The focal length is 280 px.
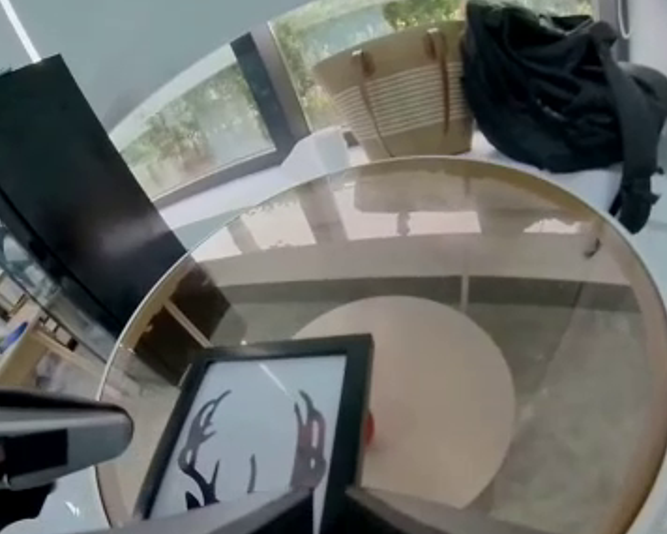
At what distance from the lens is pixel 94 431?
0.320 feet

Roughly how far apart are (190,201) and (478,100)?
102.1cm

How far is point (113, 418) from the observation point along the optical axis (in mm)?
112

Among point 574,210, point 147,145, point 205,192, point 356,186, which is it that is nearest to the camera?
point 574,210

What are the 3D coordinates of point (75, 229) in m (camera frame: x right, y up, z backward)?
(-0.645, 0.135, -0.592)

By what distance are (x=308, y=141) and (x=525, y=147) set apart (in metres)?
0.456

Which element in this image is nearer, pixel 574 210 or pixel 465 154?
pixel 574 210

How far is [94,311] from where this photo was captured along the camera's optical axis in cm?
61.0

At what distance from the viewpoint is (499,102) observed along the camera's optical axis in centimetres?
43.3

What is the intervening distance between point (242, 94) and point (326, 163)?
62.2cm

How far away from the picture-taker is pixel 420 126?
57.0 cm

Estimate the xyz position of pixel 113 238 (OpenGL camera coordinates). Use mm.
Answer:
(-600, 109, -687)

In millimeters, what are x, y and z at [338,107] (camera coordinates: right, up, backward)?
(11, 357, -628)

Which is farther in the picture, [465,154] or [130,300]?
[130,300]

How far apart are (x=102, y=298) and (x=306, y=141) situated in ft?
2.140

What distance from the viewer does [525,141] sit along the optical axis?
1.484 feet

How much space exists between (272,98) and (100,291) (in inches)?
27.60

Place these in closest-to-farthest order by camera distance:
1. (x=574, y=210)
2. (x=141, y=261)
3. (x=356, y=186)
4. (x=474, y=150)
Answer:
(x=574, y=210) → (x=356, y=186) → (x=474, y=150) → (x=141, y=261)

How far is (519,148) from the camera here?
47.3 centimetres

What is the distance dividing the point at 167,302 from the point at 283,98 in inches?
27.10

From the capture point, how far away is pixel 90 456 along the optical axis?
94 millimetres

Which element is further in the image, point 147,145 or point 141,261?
point 147,145

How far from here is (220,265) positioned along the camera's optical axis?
0.459 meters
